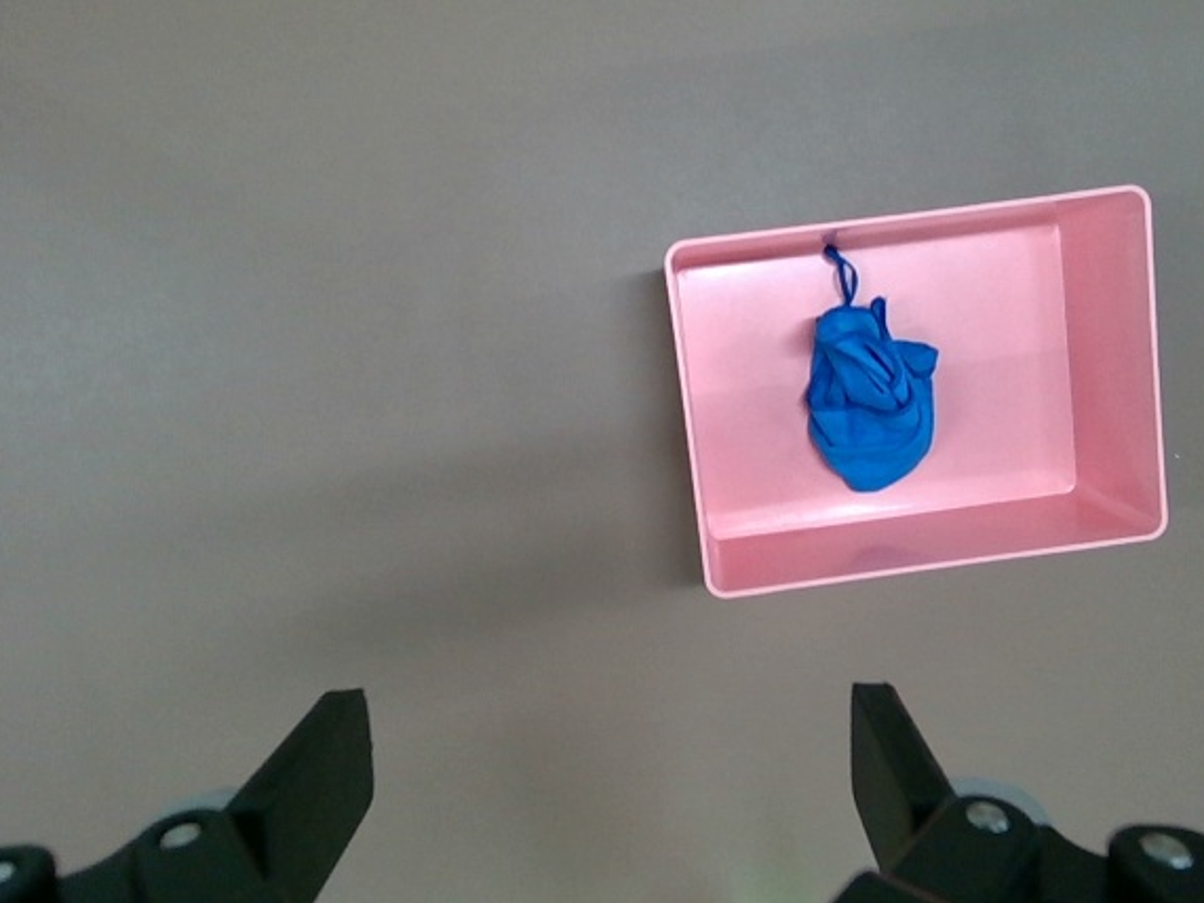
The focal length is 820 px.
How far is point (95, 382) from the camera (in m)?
0.618
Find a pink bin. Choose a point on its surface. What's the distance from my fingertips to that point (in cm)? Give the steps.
Where the fingertips would meet: pixel (611, 701), depth ≈ 16.4 cm
Pink bin: pixel (1032, 300), depth ≈ 62.5 cm
Forward = object depth − fingertip depth = 62.5 − 16.4 = 46.1 cm
Right of the fingertips ≈ 29.3 cm
Down from the fingertips ≈ -13.9 cm
Total distance = √(forward² + right² + down²) = √(46.1² + 29.3² + (-13.9)²) = 56.4 cm
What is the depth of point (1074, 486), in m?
0.649
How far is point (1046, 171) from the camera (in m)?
0.612
